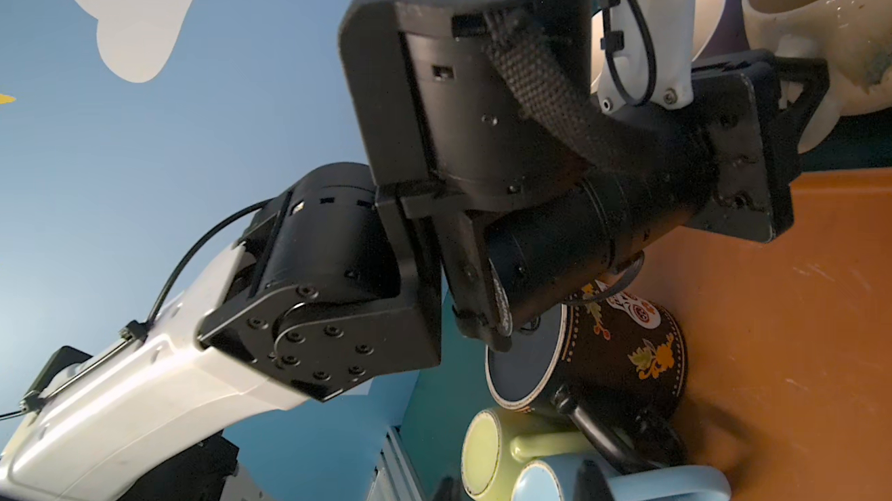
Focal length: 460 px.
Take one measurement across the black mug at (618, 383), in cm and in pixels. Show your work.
Actual size ≈ 13.6 cm
Edge pixels: (501, 404), (685, 372)
Size in pixels = √((685 - 501)² + (404 - 372)²) = 187 px
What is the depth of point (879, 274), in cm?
24.6
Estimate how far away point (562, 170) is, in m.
0.14
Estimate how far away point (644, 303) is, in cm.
35.1
